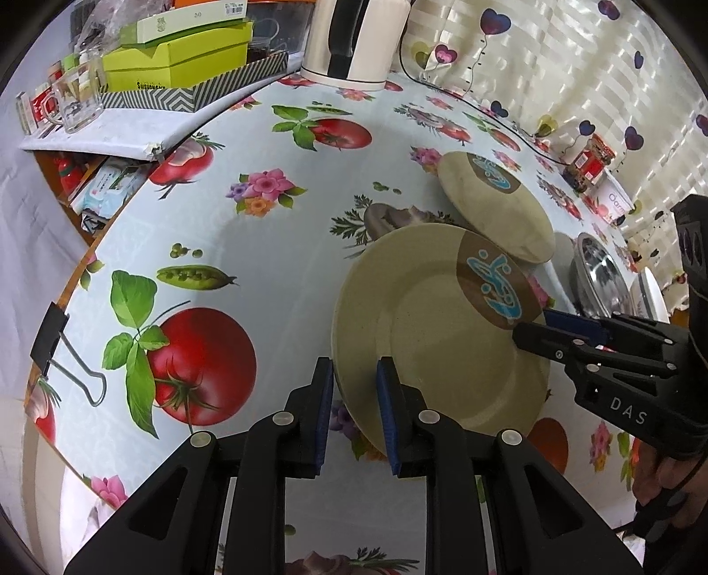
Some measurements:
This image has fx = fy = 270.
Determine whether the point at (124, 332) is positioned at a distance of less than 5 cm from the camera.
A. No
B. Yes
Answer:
A
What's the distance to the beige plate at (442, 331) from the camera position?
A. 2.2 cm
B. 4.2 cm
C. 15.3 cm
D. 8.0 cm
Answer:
C
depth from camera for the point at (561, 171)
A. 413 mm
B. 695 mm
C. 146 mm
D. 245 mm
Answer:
A
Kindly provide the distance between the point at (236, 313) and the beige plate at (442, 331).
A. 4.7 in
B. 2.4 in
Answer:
A
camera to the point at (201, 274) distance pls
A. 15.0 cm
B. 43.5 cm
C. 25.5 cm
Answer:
A
